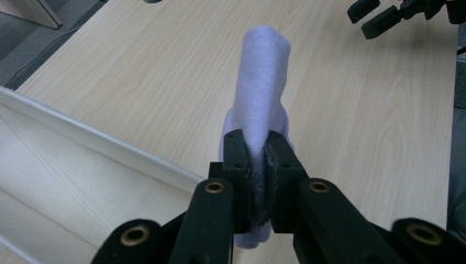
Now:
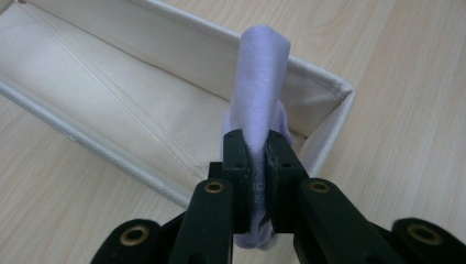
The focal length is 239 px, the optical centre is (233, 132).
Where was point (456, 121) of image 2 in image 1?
[347, 187]
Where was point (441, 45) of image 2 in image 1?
[335, 120]
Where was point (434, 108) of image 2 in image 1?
[330, 176]
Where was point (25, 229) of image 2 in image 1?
out of view
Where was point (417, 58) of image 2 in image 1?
[316, 133]
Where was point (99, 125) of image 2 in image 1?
[48, 212]
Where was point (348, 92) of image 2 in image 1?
hidden
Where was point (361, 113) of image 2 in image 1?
hidden
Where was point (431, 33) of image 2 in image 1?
[327, 110]
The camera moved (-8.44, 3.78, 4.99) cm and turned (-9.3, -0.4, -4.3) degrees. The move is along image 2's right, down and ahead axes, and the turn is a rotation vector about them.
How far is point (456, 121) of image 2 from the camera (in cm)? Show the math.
In image 1: (347, 187)
Lens distortion: small
Corrected for the turn = (347, 187) rotated by (9.3, 0.4, 4.3) degrees = (343, 156)
Parallax in x = 343 − 456 = -113 px
Pixels from centre = 343 − 233 = 110 px
Depth = (focal length × move right − pixels from centre × move ahead) / parallax = (239 × (-8.44) − 110 × 4.99) / (-113) = (-2017.16 − 548.9) / (-113) = -2566.06 / (-113) = 22.7 cm
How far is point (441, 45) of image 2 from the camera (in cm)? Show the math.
In image 1: (335, 120)
Lens distortion: small
Corrected for the turn = (335, 120) rotated by (9.3, 0.4, 4.3) degrees = (341, 88)
Parallax in x = 341 − 441 = -100 px
Pixels from centre = 341 − 233 = 108 px
Depth = (focal length × move right − pixels from centre × move ahead) / parallax = (239 × (-8.44) − 108 × 4.99) / (-100) = (-2017.16 − 538.92) / (-100) = -2556.08 / (-100) = 25.6 cm
